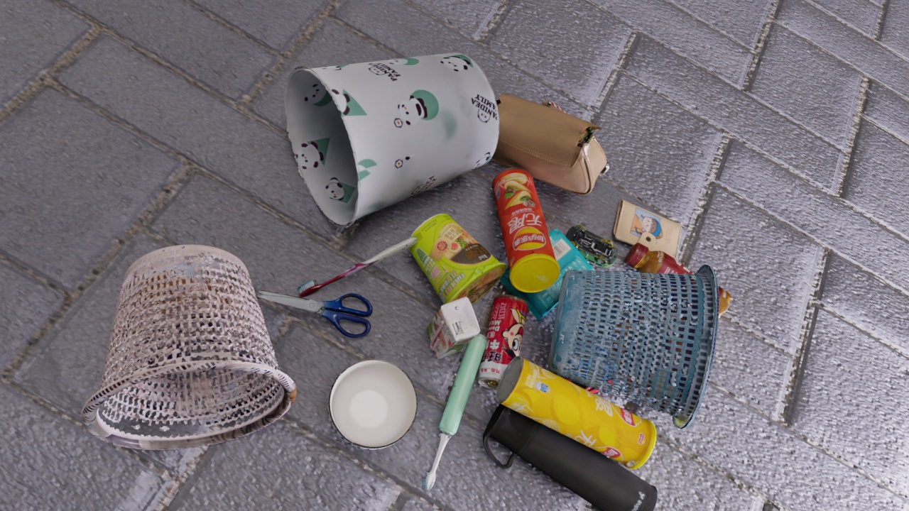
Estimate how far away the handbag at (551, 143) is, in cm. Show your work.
Edge pixels: (499, 126), (609, 168)
Actual size across the line of sight ≈ 18.8 cm
Size in pixels = sqrt((609 - 499)^2 + (168 - 126)^2) = 118 px
Focal length ≈ 650 px
Distance from the camera = focal length * actual size / size in pixels = 650 * 18.8 / 118 = 103.6 cm
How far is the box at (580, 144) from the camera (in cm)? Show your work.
Edge pixels: (548, 100), (608, 170)
Actual size across the line of sight ≈ 15.9 cm
Size in pixels = sqrt((608 - 548)^2 + (170 - 100)^2) = 92 px
Distance from the camera = focal length * actual size / size in pixels = 650 * 15.9 / 92 = 112.3 cm
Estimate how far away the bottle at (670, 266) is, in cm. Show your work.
Edge pixels: (630, 250), (729, 302)
Actual size across the line of sight ≈ 18.6 cm
Size in pixels = sqrt((729 - 630)^2 + (302 - 250)^2) = 112 px
Distance from the camera = focal length * actual size / size in pixels = 650 * 18.6 / 112 = 107.9 cm
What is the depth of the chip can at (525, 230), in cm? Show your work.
Edge pixels: (503, 170), (539, 291)
Actual size across the line of sight ≈ 19.2 cm
Size in pixels = sqrt((539 - 503)^2 + (291 - 170)^2) = 126 px
Distance from the camera = focal length * actual size / size in pixels = 650 * 19.2 / 126 = 99.0 cm
